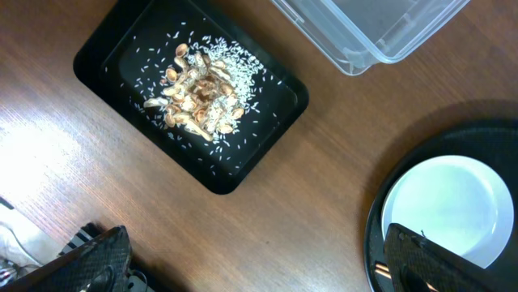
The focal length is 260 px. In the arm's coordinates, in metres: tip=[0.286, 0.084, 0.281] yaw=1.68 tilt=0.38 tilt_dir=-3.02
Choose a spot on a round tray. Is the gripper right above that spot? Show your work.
Round tray: pixel (482, 140)
Going straight down, the gripper lands at: (259, 155)
Offset right in the image: about 0.323 m
Offset up in the image: about 0.026 m
Image right, in the arm's axes = (cos(yaw), sin(yaw)) = (cos(1.68), sin(1.68)) = (-0.109, 0.994)
Image up, in the arm's axes = (-sin(yaw), cos(yaw)) = (-0.994, -0.109)
Move = offset right * image right + offset up * image up = 0.323 * (-0.109, 0.994) + 0.026 * (-0.994, -0.109) = (-0.061, 0.318) m
New position = tip + move = (0.286, 0.084) + (-0.061, 0.318) = (0.225, 0.402) m
Distance to move = sqrt((-0.061)^2 + 0.318^2) = 0.324 m
Lined up (within 0.02 m)? 0.324 >= 0.02, so no
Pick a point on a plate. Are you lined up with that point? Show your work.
Plate: pixel (448, 201)
Going straight down, the gripper lands at: (259, 155)
Offset right in the image: about 0.281 m
Offset up in the image: about -0.064 m
Image right, in the arm's axes = (cos(yaw), sin(yaw)) = (cos(1.68), sin(1.68)) = (-0.109, 0.994)
Image up, in the arm's axes = (-sin(yaw), cos(yaw)) = (-0.994, -0.109)
Move = offset right * image right + offset up * image up = 0.281 * (-0.109, 0.994) + (-0.064) * (-0.994, -0.109) = (0.033, 0.286) m
New position = tip + move = (0.286, 0.084) + (0.033, 0.286) = (0.319, 0.370) m
Distance to move = sqrt(0.033^2 + 0.286^2) = 0.288 m
Lined up (within 0.02 m)? 0.288 >= 0.02, so no
